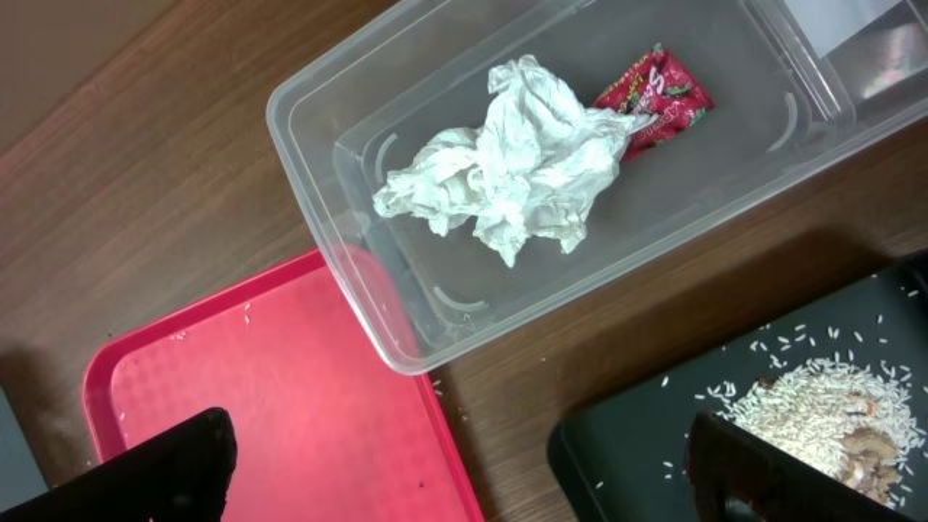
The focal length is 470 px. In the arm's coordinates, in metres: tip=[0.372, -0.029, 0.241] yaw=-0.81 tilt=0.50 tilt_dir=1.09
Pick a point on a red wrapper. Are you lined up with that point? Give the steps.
Red wrapper: at (656, 89)
Where the gripper would land: (521, 324)
Error right in the image ≈ 0.089 m
Error up in the image ≈ 0.157 m
Image right, in the arm's axes = (cos(yaw), sin(yaw)) = (cos(-0.81), sin(-0.81)) = (0.689, -0.724)
Image up, in the arm's axes = (-sin(yaw), cos(yaw)) = (0.724, 0.689)
Move = error right × image right + error up × image up = 0.089 × (0.689, -0.724) + 0.157 × (0.724, 0.689) = (0.175, 0.044) m
Goal = tip + move = (0.372, -0.029) + (0.175, 0.044) = (0.547, 0.015) m
Distance to move = √(0.175² + 0.044²) = 0.180 m
Lined up (within 0.02 m)? 0.180 ≥ 0.02, so no
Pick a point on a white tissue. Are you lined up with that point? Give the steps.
White tissue: at (519, 171)
Where the gripper would land: (521, 324)
Error right in the image ≈ 0.001 m
Error up in the image ≈ 0.101 m
Image right, in the arm's axes = (cos(yaw), sin(yaw)) = (cos(-0.81), sin(-0.81)) = (0.689, -0.724)
Image up, in the arm's axes = (-sin(yaw), cos(yaw)) = (0.724, 0.689)
Move = error right × image right + error up × image up = 0.001 × (0.689, -0.724) + 0.101 × (0.724, 0.689) = (0.074, 0.069) m
Goal = tip + move = (0.372, -0.029) + (0.074, 0.069) = (0.446, 0.040) m
Distance to move = √(0.074² + 0.069²) = 0.101 m
Lined up (within 0.02 m)? 0.101 ≥ 0.02, so no
